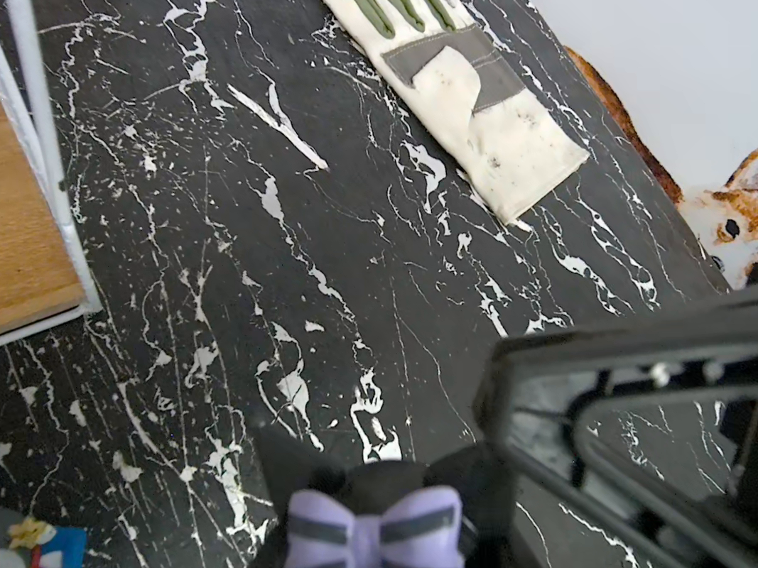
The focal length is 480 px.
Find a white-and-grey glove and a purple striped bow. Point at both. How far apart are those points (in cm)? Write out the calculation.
White-and-grey glove: at (398, 7), depth ≈ 40.4 cm
Purple striped bow: at (364, 554), depth ≈ 6.9 cm
Offset across the image ≈ 25.4 cm
Depth offset = 40.4 - 6.9 = 33.5 cm
Total distance = √(offset across the image² + depth offset²) = √(25.4² + 33.5²) = 42.0 cm
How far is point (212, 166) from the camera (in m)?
0.28
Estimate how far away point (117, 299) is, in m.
0.23
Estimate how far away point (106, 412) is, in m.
0.21
